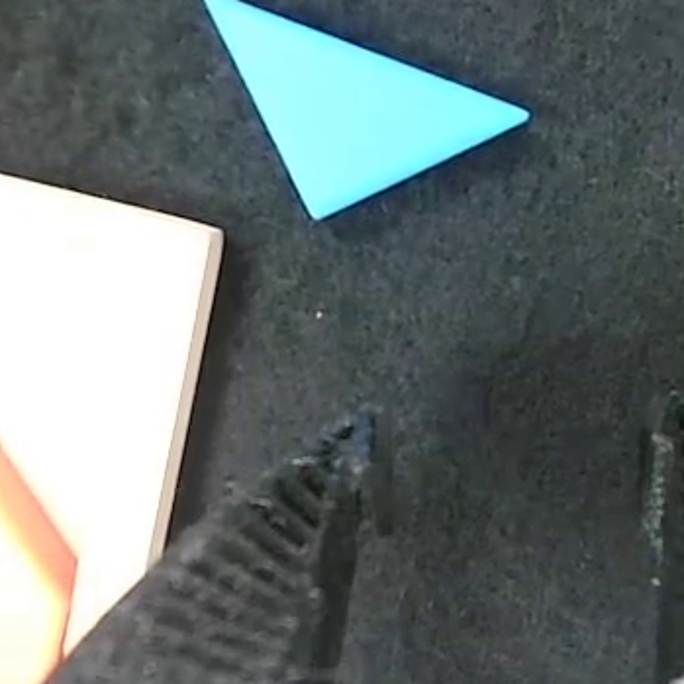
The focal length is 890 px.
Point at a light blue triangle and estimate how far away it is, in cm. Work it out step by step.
Position in the image: (359, 104)
Edge pixels: (307, 210), (368, 49)
Apparent size = √((368 - 307)² + (210 - 49)²) = 172 px
Actual size ≈ 2.4 cm
Depth = focal length · actual size / apparent size = 890 · 2.4 / 172 = 12.4 cm
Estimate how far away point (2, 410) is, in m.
0.135
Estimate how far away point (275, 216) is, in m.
0.135
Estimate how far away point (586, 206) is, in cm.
13.7
